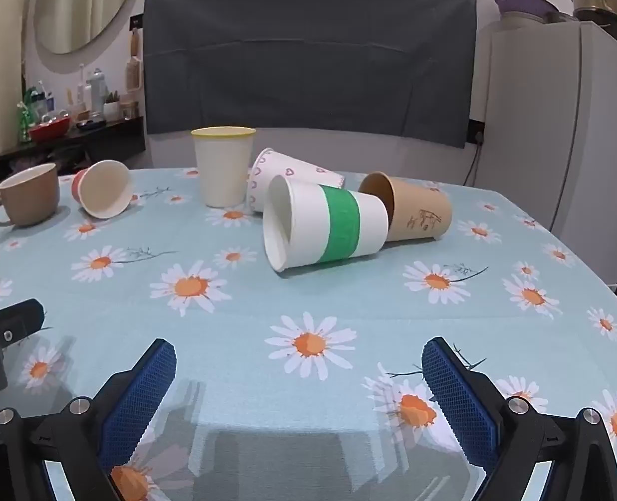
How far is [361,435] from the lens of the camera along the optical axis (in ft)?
0.418

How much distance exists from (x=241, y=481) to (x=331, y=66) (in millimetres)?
1025

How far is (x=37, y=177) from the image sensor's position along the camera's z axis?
0.273m

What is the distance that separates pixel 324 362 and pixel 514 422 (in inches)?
4.83

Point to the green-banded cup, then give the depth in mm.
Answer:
(326, 228), 223 mm

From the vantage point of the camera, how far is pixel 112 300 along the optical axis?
0.196 meters

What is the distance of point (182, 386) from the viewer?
0.144 metres

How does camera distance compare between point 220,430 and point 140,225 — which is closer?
point 220,430

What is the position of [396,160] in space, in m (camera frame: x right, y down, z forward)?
(0.310, -0.313, 1.011)

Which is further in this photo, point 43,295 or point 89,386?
point 43,295

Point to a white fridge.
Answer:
(565, 133)

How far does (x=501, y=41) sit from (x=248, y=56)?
87.5 centimetres

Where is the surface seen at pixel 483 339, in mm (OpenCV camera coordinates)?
(125, 62, 187)

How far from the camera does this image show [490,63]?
2.660 feet

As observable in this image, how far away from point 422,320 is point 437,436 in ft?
0.301

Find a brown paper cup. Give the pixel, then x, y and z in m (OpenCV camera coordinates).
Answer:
(416,216), at (0.100, -0.032, 0.272)

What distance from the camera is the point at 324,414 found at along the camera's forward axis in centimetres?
13.8

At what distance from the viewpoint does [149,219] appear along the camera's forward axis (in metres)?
0.320

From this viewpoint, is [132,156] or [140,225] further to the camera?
[132,156]

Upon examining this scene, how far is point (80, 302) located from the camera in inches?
7.40
